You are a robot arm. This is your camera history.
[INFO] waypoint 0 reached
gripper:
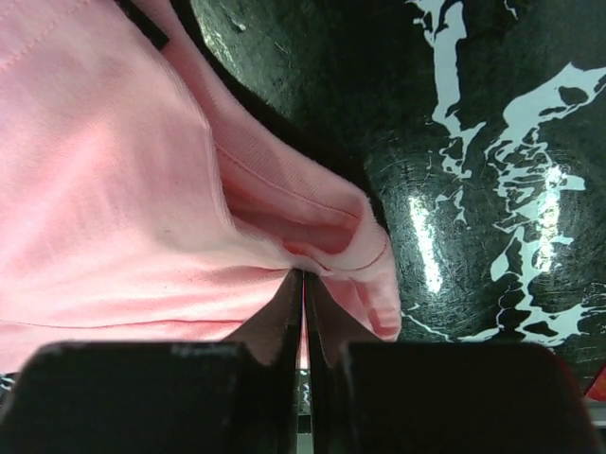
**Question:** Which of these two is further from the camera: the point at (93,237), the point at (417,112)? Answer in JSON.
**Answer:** {"answer": "point at (93,237)"}

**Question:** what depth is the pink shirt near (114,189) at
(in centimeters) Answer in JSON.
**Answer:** {"answer_cm": 11.2}

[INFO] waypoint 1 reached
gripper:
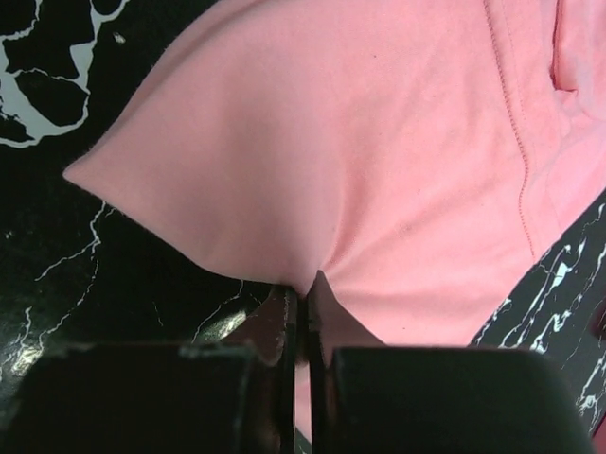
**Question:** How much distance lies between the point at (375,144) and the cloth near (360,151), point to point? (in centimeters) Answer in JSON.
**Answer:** {"answer_cm": 0.8}

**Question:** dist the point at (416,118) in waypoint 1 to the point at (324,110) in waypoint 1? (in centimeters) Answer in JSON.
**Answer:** {"answer_cm": 4.6}

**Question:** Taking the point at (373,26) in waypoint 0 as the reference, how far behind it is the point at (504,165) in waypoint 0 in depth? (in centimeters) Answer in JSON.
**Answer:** {"answer_cm": 2.4}

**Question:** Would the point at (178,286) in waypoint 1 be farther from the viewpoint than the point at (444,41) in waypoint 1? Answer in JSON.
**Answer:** {"answer": false}

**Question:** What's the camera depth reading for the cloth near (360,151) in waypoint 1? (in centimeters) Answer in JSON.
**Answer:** {"answer_cm": 14.7}

